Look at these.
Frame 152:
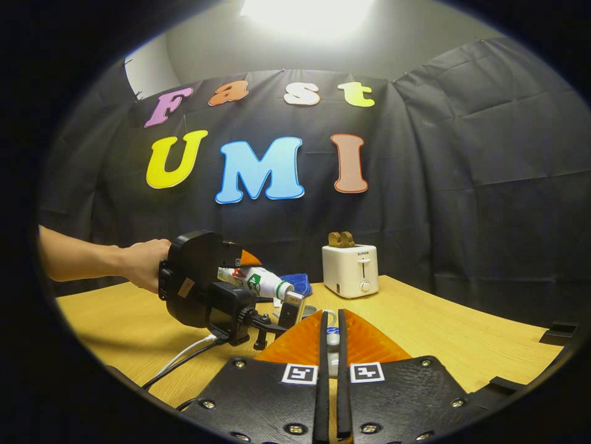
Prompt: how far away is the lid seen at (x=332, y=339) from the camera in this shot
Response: Around 3.6 in

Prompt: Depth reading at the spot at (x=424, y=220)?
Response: Around 25.6 in

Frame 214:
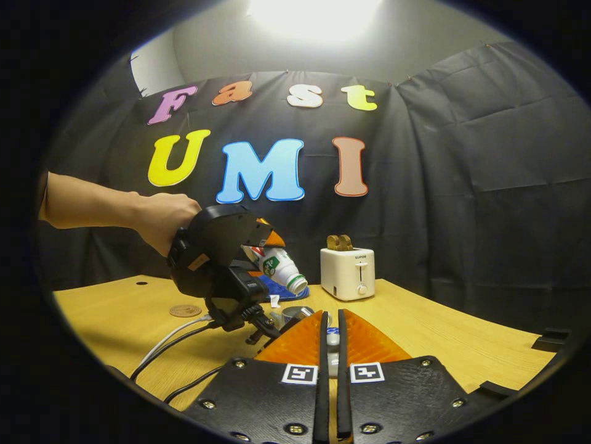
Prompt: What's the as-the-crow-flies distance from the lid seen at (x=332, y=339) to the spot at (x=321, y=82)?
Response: Around 55.8 in

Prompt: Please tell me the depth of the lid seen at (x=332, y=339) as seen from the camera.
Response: Around 3.5 in

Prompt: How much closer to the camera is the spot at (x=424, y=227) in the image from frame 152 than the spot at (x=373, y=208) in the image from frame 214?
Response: 6.1 in

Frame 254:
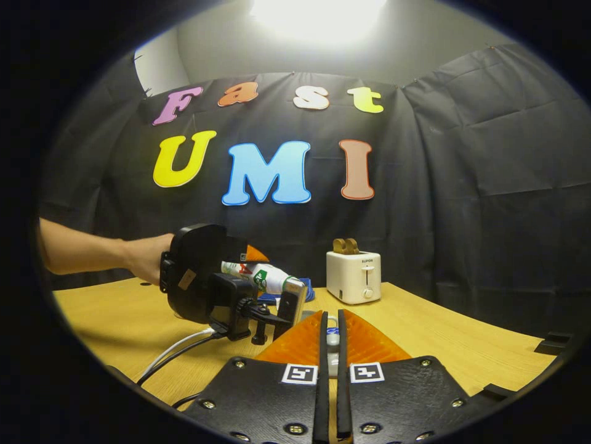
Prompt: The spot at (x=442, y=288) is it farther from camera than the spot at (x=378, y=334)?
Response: Yep

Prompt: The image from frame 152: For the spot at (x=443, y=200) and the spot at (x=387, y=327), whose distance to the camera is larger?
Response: The spot at (x=443, y=200)

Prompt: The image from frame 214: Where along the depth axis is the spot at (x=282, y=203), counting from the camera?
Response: Around 30.9 in

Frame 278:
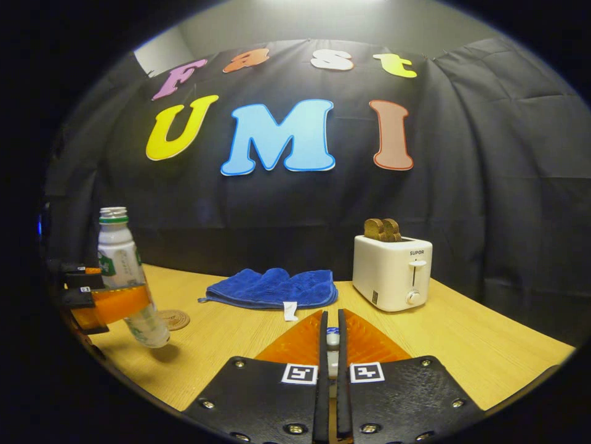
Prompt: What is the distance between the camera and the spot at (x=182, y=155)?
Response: Around 24.5 in

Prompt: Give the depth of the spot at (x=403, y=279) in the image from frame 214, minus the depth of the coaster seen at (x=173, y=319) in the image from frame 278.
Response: 15.3 in

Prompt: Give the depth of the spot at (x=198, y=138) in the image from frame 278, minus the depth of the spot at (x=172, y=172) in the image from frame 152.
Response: -5.5 in

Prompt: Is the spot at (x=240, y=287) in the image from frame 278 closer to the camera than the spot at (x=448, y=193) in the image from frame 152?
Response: Yep

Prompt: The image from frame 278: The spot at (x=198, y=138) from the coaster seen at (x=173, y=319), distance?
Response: Around 26.1 in

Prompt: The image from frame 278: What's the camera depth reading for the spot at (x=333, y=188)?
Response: Around 23.0 in

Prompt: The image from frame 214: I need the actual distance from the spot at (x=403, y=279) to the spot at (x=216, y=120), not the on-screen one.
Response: Around 49.3 in

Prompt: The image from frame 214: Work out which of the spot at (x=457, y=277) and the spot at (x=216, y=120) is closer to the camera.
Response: The spot at (x=457, y=277)

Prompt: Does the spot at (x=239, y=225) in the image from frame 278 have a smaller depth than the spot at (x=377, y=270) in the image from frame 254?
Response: Nope

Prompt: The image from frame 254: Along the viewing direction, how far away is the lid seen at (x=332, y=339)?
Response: Around 3.6 in

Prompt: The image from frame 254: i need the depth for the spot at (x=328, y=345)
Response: Around 3.4 in

